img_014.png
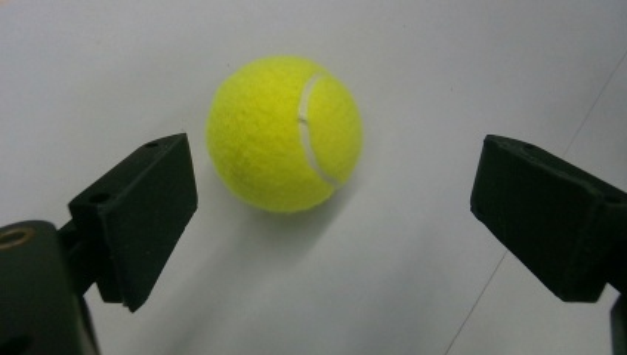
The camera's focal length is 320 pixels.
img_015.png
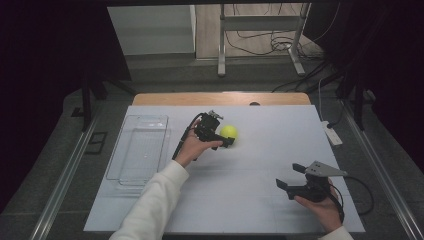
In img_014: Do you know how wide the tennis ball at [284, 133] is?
60 millimeters
